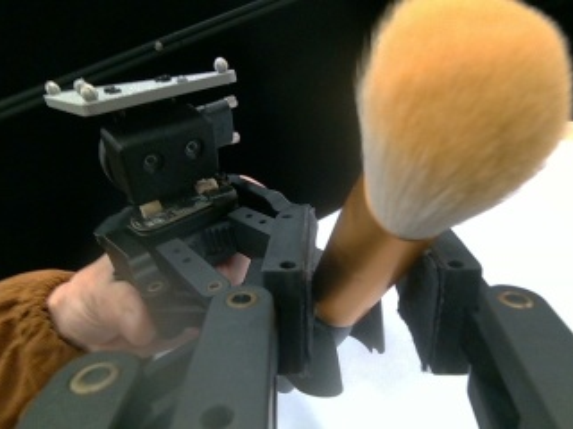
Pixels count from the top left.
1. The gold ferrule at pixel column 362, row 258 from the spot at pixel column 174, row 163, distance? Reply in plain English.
Somewhere around 4.7 inches.
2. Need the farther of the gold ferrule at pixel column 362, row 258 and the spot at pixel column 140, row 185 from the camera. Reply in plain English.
The spot at pixel column 140, row 185 is further.
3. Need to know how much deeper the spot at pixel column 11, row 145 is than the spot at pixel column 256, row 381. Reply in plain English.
Roughly 35.7 inches.
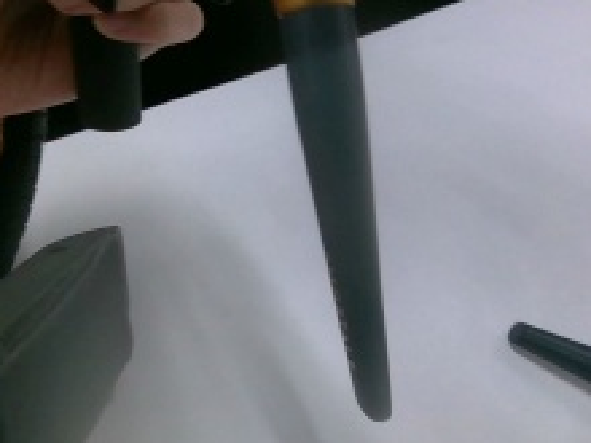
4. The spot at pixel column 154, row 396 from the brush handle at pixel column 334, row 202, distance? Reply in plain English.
Somewhere around 6.4 inches.
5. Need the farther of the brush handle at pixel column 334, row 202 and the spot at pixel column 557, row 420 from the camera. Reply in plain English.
The spot at pixel column 557, row 420 is further.
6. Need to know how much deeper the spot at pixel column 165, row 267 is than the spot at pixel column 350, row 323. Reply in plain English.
Roughly 7.4 inches.
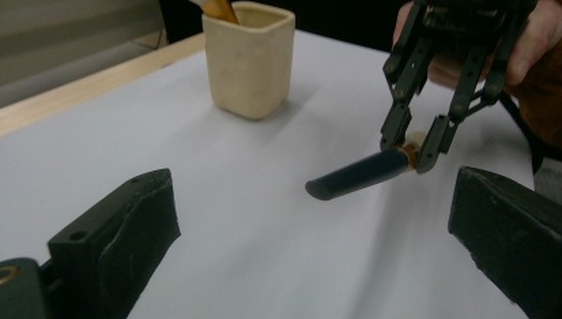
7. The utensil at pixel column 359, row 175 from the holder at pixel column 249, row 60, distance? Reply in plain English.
Somewhere around 7.6 inches.
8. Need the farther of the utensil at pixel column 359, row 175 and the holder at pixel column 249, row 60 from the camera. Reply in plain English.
The holder is further.
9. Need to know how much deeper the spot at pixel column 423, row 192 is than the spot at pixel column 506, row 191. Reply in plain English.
Roughly 8.5 inches.
